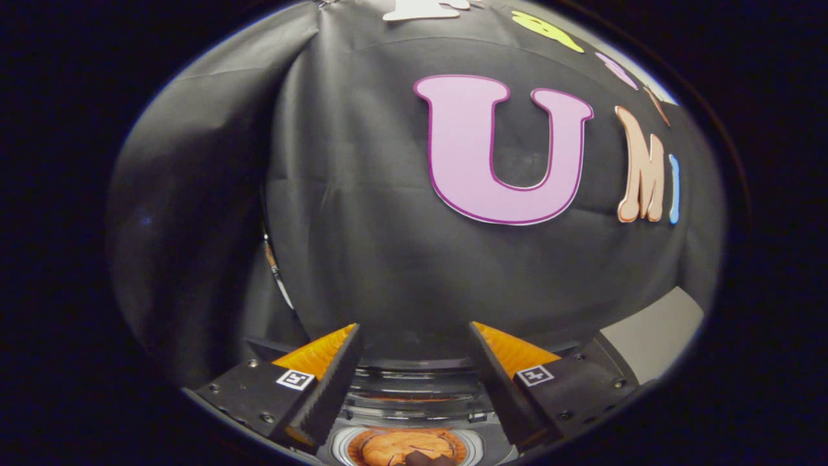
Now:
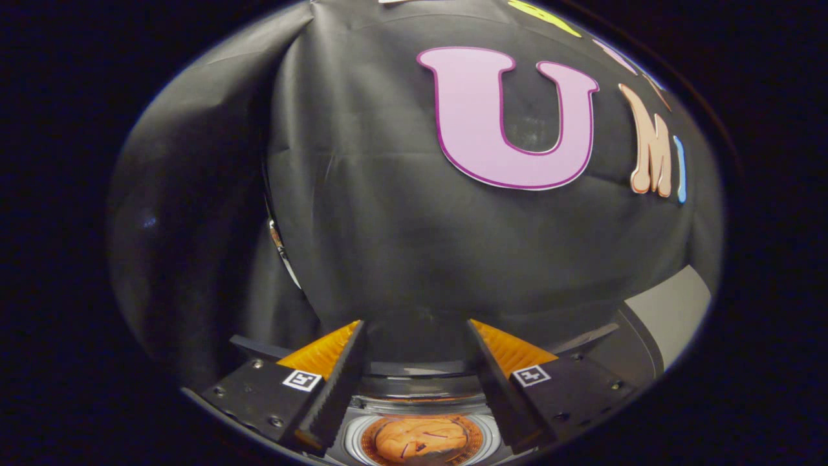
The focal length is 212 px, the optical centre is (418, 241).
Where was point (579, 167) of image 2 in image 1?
[564, 202]
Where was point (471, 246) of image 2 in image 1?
[459, 272]
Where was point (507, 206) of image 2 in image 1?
[492, 238]
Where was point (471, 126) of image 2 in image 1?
[464, 168]
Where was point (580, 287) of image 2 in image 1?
[561, 308]
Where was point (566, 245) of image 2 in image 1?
[546, 271]
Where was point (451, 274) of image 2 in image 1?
[441, 295]
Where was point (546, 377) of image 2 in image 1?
on the gripper
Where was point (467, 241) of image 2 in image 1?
[456, 267]
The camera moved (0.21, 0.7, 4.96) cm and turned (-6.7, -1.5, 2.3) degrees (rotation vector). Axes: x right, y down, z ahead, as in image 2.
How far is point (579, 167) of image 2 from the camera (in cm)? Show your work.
In image 1: (564, 202)
Lens distortion: too large to triangulate
Estimated depth ≈ 23.8 cm
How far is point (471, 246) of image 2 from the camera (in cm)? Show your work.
In image 1: (459, 272)
Lens distortion: small
With the camera's turn undone = (459, 272) rotated by (6.7, 1.5, -2.3) degrees = (465, 245)
Disparity in x = 465 - 471 = -6 px, too small to triangulate
Estimated depth ≈ 32.0 cm
